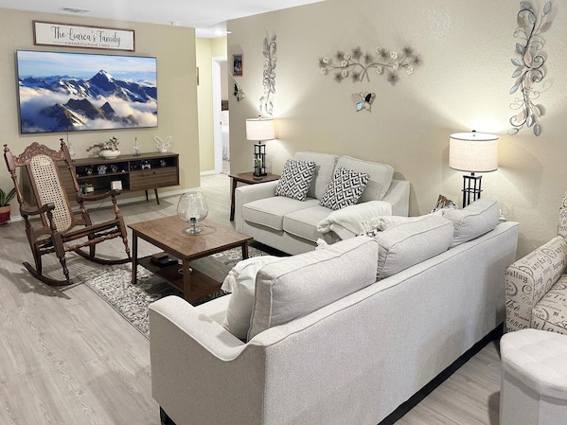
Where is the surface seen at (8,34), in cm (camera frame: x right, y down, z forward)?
(-307, -198, 545)

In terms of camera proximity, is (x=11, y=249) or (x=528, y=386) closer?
(x=528, y=386)

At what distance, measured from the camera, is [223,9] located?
5.53 meters

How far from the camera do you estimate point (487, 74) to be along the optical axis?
373 centimetres

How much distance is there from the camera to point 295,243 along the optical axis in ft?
13.9

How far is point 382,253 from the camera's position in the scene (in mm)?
2107

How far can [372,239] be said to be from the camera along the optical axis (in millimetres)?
2143

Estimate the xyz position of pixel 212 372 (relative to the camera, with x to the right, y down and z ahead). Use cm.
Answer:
(-26, 59, 180)

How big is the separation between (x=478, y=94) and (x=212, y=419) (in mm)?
3155

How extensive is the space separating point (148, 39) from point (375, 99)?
3531 mm

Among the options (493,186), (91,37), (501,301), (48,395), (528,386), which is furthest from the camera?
(91,37)

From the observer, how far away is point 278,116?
5735 millimetres

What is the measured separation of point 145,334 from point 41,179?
2003mm

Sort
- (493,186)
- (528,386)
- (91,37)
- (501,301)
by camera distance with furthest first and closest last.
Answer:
(91,37)
(493,186)
(501,301)
(528,386)

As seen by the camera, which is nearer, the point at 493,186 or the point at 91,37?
the point at 493,186

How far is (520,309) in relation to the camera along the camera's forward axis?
259 cm

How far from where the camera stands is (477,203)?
2921 mm

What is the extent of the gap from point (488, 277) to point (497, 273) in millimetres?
124

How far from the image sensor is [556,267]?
2812mm

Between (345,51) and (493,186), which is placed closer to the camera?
(493,186)

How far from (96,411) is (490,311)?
2.22 meters

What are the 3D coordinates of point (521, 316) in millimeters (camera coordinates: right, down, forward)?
(1265, 554, 2586)

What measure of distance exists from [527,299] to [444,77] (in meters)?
2.15
